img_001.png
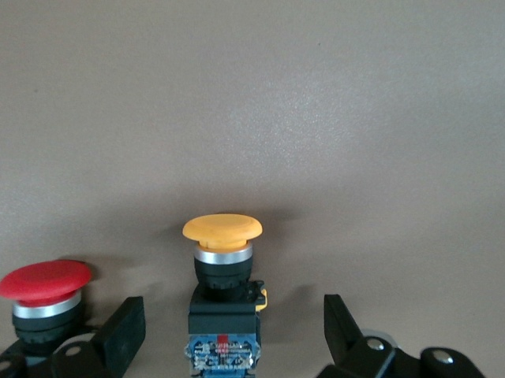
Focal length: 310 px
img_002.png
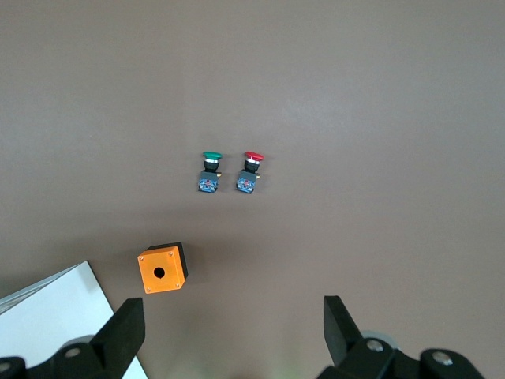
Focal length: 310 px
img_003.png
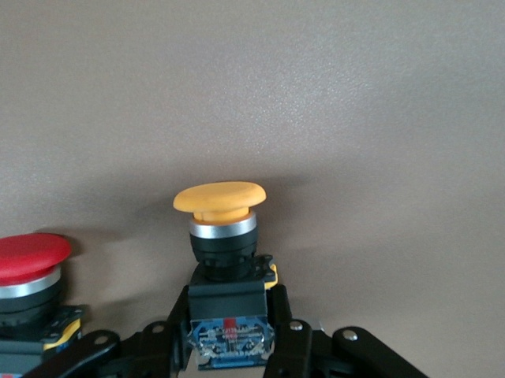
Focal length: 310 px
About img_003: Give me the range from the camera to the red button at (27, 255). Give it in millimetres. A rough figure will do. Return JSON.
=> {"value_mm": 137}
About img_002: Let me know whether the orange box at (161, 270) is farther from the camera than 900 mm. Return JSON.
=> {"value": false}
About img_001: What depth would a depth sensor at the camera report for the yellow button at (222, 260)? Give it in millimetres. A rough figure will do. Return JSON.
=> {"value_mm": 151}
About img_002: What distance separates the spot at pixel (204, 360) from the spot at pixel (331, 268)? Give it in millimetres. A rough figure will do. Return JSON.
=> {"value_mm": 355}
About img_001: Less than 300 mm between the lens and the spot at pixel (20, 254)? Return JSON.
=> {"value": true}
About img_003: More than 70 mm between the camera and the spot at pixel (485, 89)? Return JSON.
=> {"value": true}
